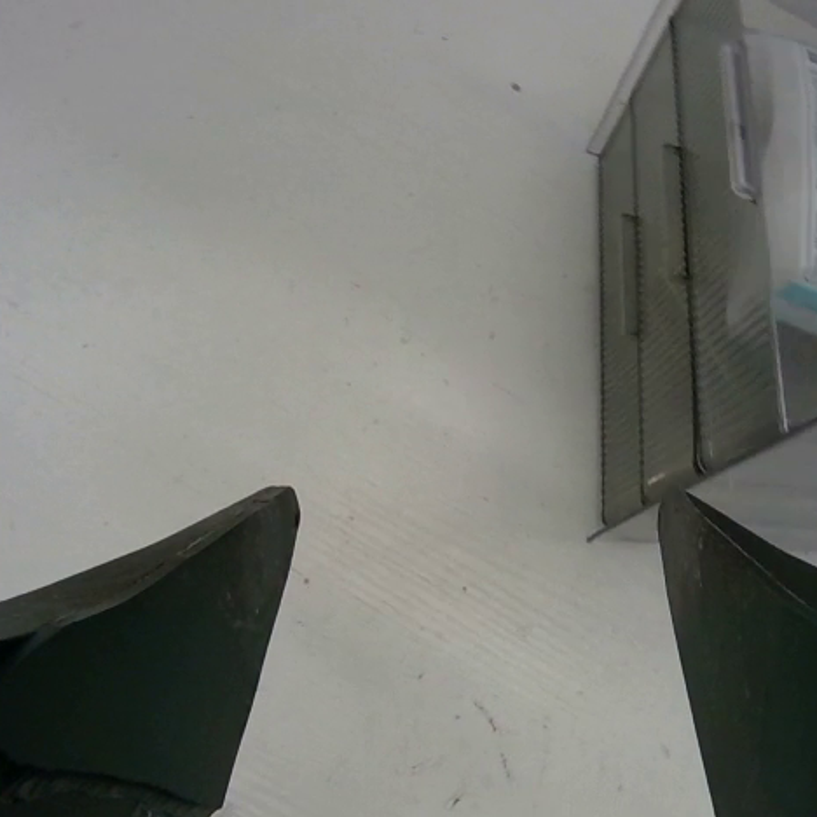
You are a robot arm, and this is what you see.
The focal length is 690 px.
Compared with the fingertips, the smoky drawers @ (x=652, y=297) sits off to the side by 7 cm right.
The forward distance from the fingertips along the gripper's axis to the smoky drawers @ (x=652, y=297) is 17 cm.
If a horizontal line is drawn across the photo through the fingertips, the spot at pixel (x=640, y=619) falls below it.
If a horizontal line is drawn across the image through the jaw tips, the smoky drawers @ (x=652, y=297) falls above it.
